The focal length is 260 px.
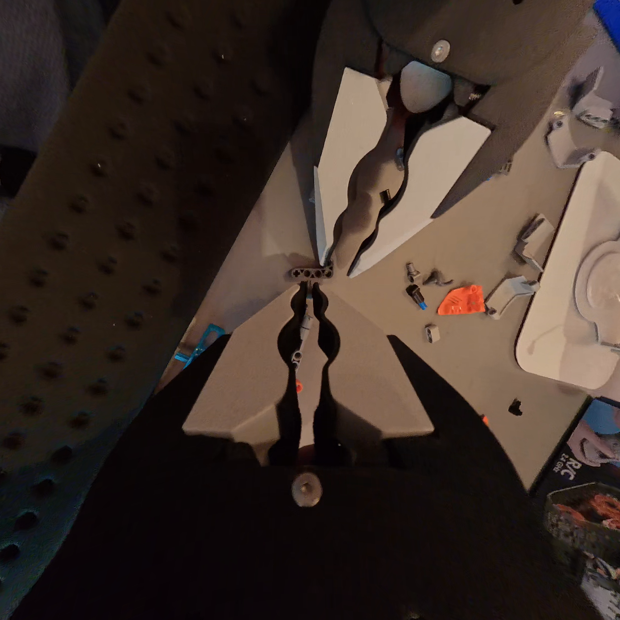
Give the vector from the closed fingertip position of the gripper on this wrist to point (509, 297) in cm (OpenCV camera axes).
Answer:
(19.1, 0.3, 9.7)

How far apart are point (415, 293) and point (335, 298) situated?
0.123m

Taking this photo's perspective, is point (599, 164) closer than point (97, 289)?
No

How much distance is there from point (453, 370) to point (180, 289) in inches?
9.57

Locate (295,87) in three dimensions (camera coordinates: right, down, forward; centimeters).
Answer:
(-0.8, -13.3, 15.6)

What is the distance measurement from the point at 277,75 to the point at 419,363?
0.175 m

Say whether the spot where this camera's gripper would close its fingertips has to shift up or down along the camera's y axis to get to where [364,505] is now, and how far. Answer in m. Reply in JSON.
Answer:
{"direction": "down", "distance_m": 0.050}

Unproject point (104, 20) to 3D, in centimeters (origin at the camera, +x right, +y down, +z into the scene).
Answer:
(-12.4, -17.4, 15.6)

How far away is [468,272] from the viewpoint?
0.769 feet

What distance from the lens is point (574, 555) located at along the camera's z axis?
0.845 ft

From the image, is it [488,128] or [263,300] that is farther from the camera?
[263,300]

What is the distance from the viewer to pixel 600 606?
0.232 m

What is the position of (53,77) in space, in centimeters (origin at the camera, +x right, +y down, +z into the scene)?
(-15.1, -13.7, 15.3)

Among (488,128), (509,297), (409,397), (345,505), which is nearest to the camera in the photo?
(345,505)

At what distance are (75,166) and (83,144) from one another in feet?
0.039

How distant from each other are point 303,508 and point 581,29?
160 millimetres

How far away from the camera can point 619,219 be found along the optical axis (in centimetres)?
27.2

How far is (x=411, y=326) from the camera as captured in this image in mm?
227

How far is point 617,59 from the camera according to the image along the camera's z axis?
0.794ft

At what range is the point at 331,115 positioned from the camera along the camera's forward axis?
0.394 feet

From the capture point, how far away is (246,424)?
6.4 cm

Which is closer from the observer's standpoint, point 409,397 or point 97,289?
point 409,397

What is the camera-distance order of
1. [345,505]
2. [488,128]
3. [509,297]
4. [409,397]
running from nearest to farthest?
1. [345,505]
2. [409,397]
3. [488,128]
4. [509,297]

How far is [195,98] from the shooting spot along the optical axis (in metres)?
0.141

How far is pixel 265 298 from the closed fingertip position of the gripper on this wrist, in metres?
0.049

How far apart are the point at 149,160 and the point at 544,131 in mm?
320

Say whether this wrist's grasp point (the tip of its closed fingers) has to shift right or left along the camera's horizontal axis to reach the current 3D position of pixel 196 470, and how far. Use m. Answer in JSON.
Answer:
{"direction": "left", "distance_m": 0.025}
